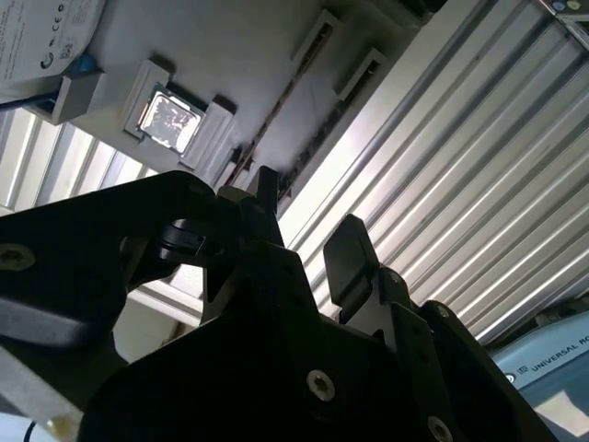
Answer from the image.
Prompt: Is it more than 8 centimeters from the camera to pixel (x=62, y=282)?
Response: No

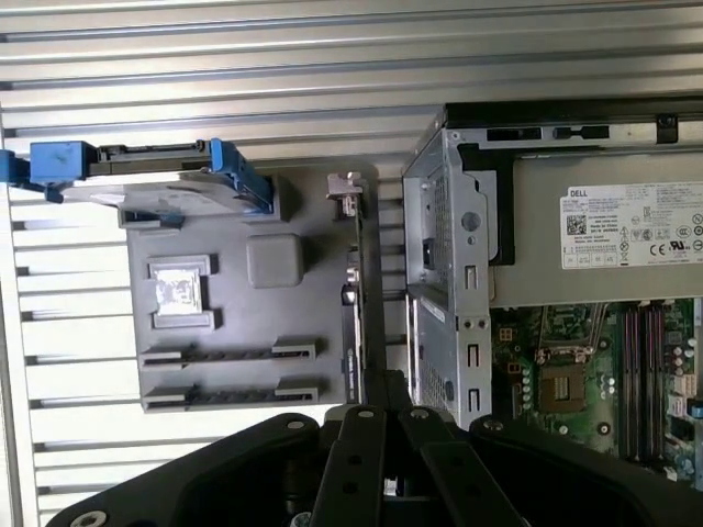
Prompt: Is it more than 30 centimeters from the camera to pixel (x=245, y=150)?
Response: Yes

